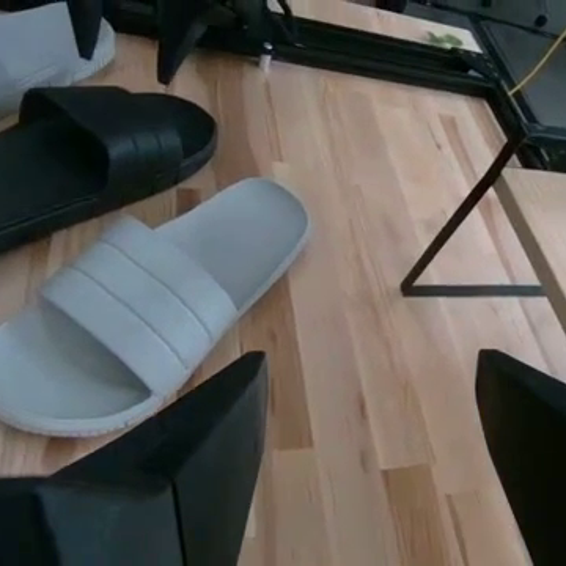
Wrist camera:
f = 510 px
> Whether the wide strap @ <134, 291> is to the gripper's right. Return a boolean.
false
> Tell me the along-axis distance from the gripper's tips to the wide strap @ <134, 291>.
0.181 meters
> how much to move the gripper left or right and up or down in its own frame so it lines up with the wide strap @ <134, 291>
0.126 meters left / 0.053 meters down
